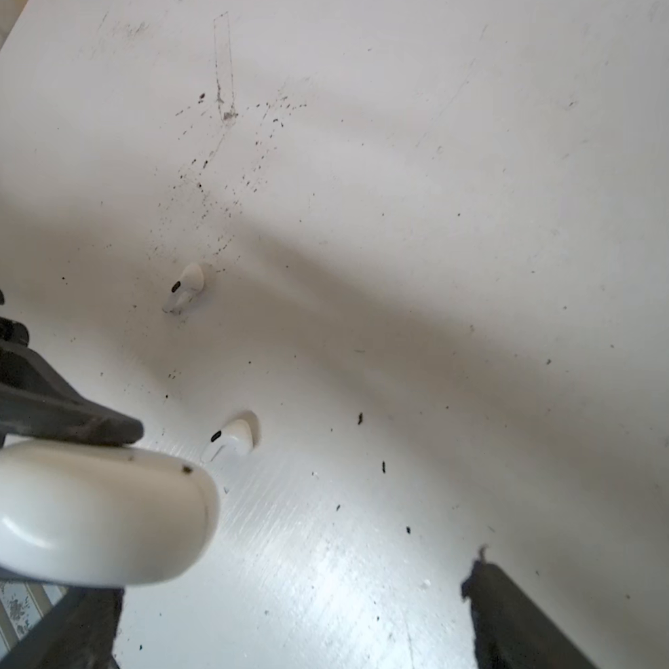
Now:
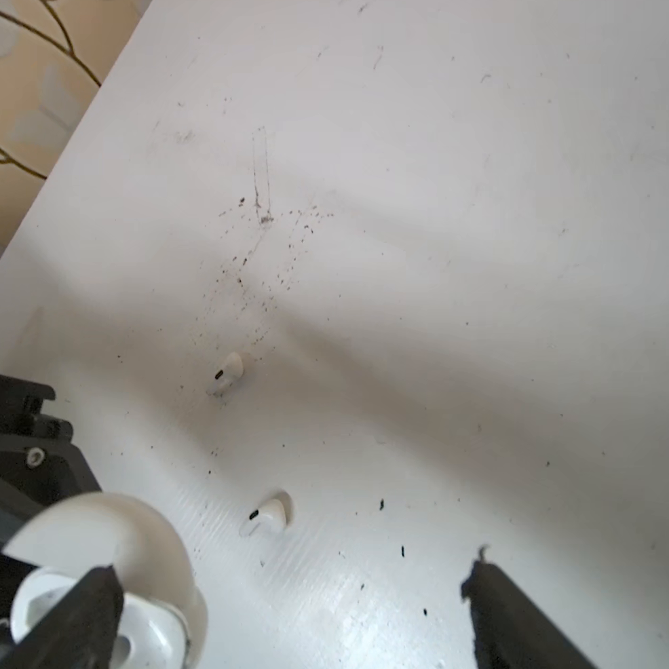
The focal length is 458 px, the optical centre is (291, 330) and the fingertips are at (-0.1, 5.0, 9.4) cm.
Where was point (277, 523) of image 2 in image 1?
[243, 445]
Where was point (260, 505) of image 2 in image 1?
[223, 426]
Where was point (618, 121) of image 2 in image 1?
out of view
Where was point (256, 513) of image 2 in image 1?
[218, 434]
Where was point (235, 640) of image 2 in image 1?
[197, 574]
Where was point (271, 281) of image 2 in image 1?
[236, 184]
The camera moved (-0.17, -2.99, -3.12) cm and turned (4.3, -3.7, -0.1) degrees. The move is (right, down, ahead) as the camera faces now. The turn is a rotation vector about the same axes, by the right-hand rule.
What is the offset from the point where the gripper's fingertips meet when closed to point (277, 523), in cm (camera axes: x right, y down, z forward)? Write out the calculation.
Same point in image 1: (243, 445)
Lens distortion: small, but non-square pixels can throw off triangulation
Estimated depth ≈ 24.7 cm
Right of the camera ≈ -0.8 cm
Down from the camera ≈ 9.8 cm
Offset = (right, down, depth) − fingertips = (-0.8, 9.8, 24.7) − (-0.1, 5.0, 9.4) = (-0.7, 4.8, 15.3) cm
Between the fingers? no
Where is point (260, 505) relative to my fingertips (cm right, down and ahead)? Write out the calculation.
Same point in image 1: (223, 426)
Lens distortion: small, but non-square pixels can throw off triangulation
Estimated depth ≈ 25.2 cm
Right of the camera ≈ -1.7 cm
Down from the camera ≈ 9.0 cm
Offset = (right, down, depth) − fingertips = (-1.7, 9.0, 25.2) − (-0.1, 5.0, 9.4) = (-1.6, 4.0, 15.8) cm
Between the fingers? no
